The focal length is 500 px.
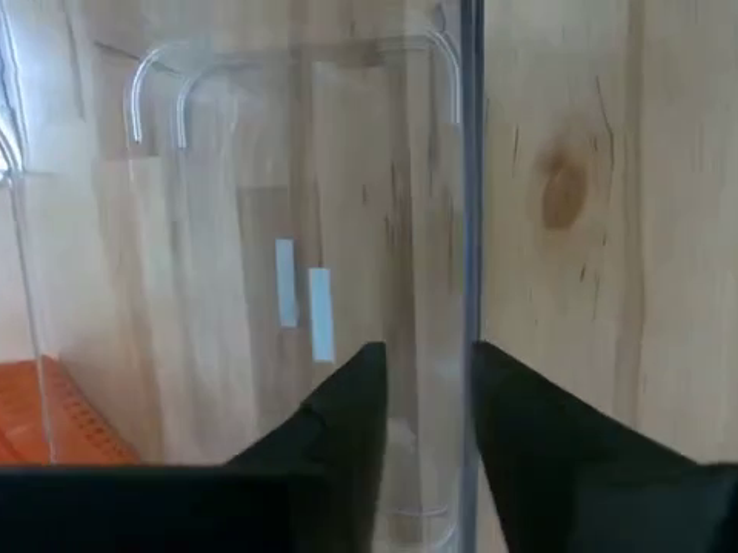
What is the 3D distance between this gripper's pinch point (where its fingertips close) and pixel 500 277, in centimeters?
12.2

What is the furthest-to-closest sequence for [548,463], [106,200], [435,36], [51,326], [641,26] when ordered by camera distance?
[51,326] → [106,200] → [435,36] → [641,26] → [548,463]

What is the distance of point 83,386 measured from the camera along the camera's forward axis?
0.311 m

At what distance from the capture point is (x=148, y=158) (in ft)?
0.876

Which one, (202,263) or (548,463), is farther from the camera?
(202,263)

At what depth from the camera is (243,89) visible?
0.244 meters

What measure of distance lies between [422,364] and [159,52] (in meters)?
0.204

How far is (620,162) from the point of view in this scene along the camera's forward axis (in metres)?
0.199

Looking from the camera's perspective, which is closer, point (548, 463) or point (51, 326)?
point (548, 463)

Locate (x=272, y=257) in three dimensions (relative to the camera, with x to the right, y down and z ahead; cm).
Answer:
(-4.8, -1.0, 25.4)

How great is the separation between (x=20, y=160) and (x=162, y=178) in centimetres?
9.6

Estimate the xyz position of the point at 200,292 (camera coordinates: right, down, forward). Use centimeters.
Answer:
(-9.0, 0.9, 27.1)

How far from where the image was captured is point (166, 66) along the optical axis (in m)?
0.255

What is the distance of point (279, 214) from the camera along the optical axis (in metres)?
0.249

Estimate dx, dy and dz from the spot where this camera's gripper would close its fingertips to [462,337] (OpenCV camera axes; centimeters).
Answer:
(2.9, 0.8, 12.2)

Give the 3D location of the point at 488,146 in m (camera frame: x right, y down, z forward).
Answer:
(0.052, -0.056, 0.214)

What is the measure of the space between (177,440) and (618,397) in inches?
9.43

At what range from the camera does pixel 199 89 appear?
251mm

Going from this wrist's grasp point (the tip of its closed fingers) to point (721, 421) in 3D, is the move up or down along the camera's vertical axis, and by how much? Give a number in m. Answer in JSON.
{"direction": "down", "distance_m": 0.042}

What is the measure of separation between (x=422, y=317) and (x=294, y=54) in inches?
5.37

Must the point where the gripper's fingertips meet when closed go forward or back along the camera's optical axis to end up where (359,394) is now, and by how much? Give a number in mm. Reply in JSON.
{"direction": "back", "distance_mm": 30}

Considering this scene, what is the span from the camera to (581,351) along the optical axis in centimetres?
21.6

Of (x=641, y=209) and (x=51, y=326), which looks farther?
(x=51, y=326)

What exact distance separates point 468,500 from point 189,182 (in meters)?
0.215

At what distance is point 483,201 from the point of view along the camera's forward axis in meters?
0.218

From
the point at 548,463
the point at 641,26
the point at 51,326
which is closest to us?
the point at 548,463

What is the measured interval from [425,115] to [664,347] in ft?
0.472
